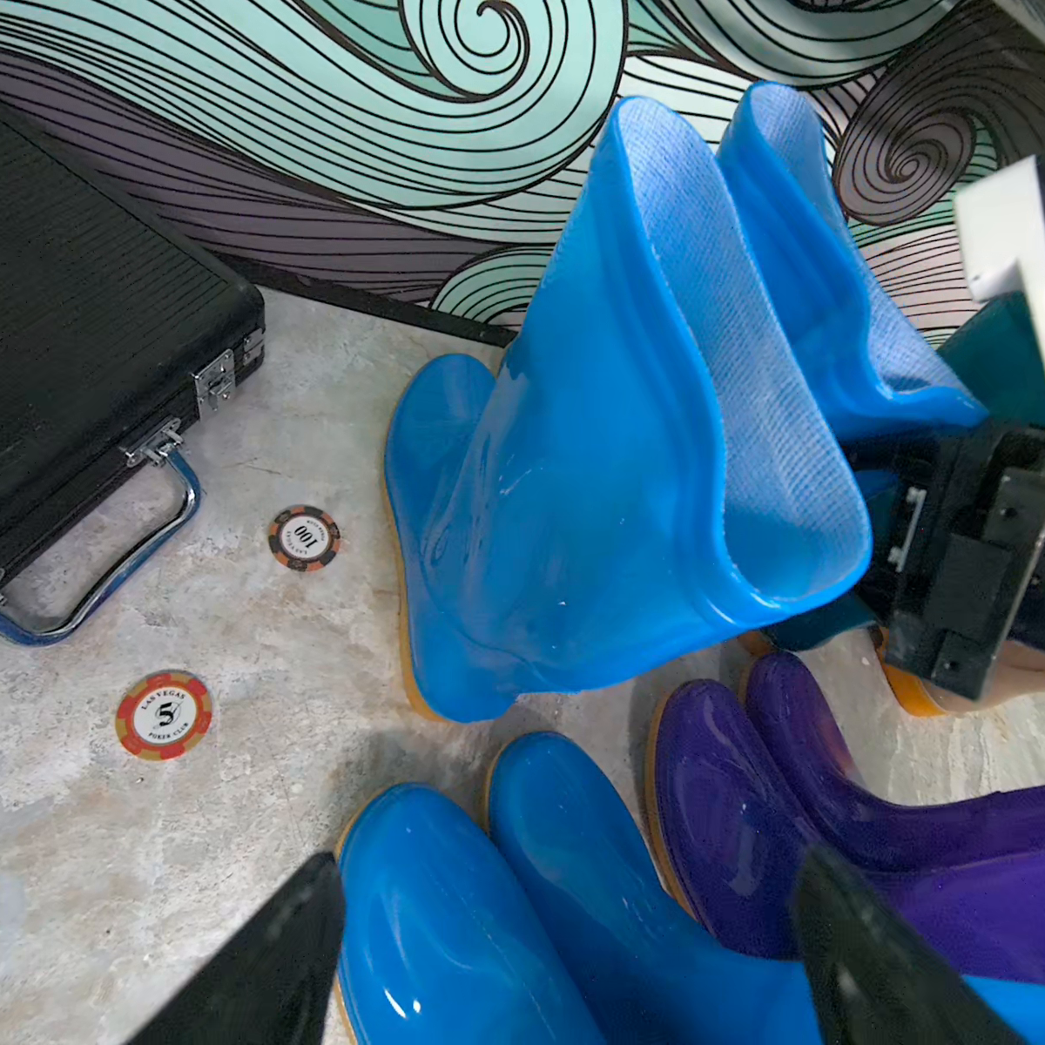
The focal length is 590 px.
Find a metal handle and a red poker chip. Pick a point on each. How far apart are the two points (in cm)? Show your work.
Metal handle: at (167, 455), depth ≈ 31.9 cm
Red poker chip: at (161, 720), depth ≈ 29.2 cm
Offset in the image plane ≈ 12.8 cm
Depth offset = 31.9 - 29.2 = 2.7 cm
Distance = sqrt(offset in the image plane^2 + depth offset^2) = sqrt(12.8^2 + 2.7^2) = 13.1 cm
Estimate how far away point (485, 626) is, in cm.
25.5
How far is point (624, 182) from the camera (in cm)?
15.9
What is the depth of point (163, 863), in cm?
27.1
